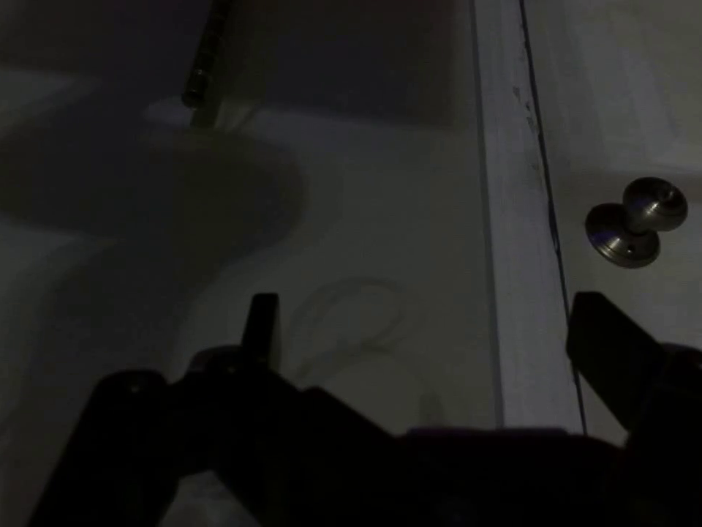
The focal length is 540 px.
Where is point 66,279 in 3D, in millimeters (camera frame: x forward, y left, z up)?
(384, 209, -12)

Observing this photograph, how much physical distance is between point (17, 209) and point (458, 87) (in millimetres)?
408

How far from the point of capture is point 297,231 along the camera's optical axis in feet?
1.431

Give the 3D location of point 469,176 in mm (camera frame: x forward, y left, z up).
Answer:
(489, -107, 79)

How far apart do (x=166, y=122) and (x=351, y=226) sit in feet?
0.617

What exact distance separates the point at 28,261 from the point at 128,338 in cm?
9.8

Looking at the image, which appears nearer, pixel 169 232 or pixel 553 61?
pixel 169 232

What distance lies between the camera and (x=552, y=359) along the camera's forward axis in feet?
1.372

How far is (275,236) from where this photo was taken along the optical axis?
0.431 m

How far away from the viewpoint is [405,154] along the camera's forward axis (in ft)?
1.608

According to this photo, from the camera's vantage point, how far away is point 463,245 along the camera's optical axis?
45.5cm

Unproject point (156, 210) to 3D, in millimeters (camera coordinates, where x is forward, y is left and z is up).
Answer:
(424, 156, 43)

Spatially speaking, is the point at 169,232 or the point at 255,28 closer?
the point at 169,232

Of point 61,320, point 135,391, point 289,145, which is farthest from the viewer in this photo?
point 289,145

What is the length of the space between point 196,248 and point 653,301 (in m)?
0.373

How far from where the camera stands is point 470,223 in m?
0.466

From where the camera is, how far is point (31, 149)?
1.417 feet

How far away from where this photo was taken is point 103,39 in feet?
1.643

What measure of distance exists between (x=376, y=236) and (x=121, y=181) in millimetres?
213

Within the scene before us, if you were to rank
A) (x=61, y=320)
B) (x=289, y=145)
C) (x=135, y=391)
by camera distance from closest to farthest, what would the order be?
(x=135, y=391) → (x=61, y=320) → (x=289, y=145)

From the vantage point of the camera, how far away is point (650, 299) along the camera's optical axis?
0.453 meters

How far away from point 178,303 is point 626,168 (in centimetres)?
42.4

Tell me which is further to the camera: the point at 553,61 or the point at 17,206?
the point at 553,61
